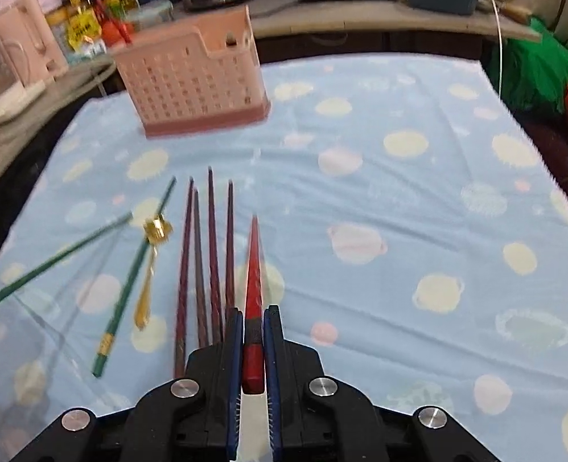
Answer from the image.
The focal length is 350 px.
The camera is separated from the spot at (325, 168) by 0.364 metres.
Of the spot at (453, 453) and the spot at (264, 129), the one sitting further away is the spot at (264, 129).
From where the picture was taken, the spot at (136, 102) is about 0.444 metres away.
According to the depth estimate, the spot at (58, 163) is 0.500 metres from the camera.
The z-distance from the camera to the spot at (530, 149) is 0.345 metres.
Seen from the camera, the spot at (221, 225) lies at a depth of 0.334 metres.
